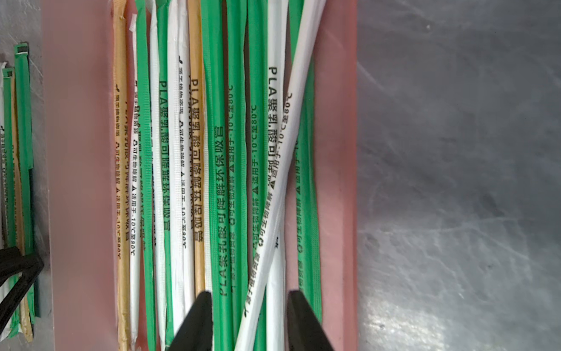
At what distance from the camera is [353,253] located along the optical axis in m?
0.15

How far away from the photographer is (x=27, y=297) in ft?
0.84

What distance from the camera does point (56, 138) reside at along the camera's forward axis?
0.17m

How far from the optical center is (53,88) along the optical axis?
6.51 inches

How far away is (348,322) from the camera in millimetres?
160

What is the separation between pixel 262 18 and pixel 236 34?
0.63 inches

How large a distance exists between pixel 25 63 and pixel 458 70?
1.076ft

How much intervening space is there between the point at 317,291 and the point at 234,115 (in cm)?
9.8

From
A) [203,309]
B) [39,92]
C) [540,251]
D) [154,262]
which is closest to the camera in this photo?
[203,309]

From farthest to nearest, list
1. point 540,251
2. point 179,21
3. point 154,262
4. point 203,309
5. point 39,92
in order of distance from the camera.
point 39,92 > point 154,262 > point 179,21 > point 540,251 > point 203,309

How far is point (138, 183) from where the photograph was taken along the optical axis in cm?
19.1

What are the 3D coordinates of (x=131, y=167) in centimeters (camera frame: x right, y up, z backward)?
(-10.6, 0.6, -19.3)

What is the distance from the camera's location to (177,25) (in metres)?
0.16

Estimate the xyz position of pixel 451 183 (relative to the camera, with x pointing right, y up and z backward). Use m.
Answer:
(0.075, -0.002, -0.136)

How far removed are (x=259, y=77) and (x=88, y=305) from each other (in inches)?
7.50

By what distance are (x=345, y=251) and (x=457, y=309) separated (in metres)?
0.05

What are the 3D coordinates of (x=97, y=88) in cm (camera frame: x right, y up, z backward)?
(-13.3, 5.9, -18.9)

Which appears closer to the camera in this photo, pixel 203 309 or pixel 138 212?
pixel 203 309

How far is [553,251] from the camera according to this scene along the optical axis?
12.9cm

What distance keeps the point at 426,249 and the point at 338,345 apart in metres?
0.07

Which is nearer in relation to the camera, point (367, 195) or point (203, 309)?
point (203, 309)

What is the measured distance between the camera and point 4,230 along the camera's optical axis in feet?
0.84

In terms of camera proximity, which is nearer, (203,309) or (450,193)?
(203,309)
